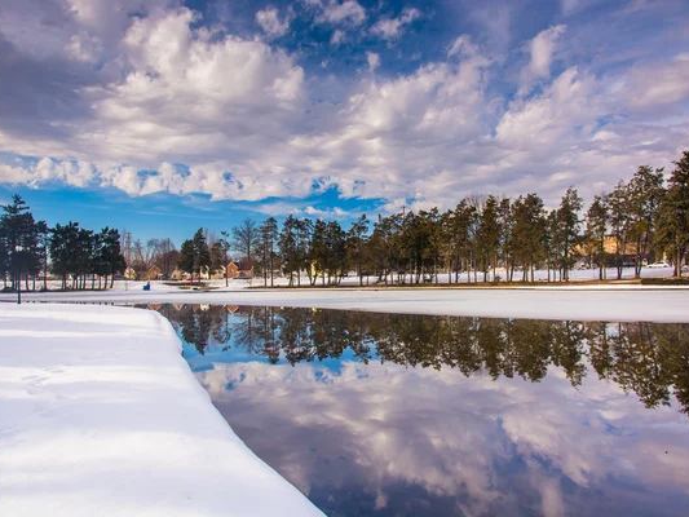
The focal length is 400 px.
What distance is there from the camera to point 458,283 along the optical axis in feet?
173

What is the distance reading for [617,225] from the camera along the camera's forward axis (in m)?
52.0

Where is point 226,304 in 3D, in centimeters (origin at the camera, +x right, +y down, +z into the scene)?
(-962, 377, 3282)

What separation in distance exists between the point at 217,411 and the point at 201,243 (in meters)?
78.0

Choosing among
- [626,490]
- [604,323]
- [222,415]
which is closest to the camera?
[626,490]

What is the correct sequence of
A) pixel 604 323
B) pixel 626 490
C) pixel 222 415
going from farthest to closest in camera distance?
pixel 604 323 → pixel 222 415 → pixel 626 490

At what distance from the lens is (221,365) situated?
1025cm

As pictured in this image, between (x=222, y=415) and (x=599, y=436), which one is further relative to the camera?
(x=222, y=415)

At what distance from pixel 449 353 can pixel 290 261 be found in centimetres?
5677

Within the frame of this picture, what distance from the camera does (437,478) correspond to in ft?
14.3

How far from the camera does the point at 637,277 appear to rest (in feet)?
163

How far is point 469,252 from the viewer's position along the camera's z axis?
186 ft

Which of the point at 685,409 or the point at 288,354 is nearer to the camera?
the point at 685,409

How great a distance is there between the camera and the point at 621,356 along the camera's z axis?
977 centimetres

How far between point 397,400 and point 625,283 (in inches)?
1739

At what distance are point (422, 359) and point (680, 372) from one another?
5.47m

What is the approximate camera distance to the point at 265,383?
329 inches

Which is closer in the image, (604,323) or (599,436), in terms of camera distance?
(599,436)

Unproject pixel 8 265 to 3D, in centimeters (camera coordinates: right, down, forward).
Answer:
(-4996, 108, 6070)

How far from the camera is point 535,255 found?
52.9m

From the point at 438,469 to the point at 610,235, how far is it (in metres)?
60.5

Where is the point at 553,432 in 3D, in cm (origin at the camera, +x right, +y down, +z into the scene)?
(298, 247, 553)

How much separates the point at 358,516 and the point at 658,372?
790cm
